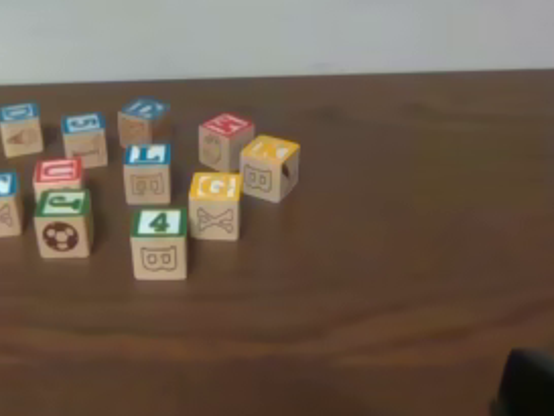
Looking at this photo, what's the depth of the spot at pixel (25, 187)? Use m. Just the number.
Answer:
0.445
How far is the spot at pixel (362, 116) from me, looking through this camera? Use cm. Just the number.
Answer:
55.5
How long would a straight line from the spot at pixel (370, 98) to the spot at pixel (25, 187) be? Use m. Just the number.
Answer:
0.302
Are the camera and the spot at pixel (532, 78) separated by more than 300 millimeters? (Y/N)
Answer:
Y.
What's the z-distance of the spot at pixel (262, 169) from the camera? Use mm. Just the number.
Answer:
435
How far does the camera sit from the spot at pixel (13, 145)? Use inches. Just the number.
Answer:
18.7
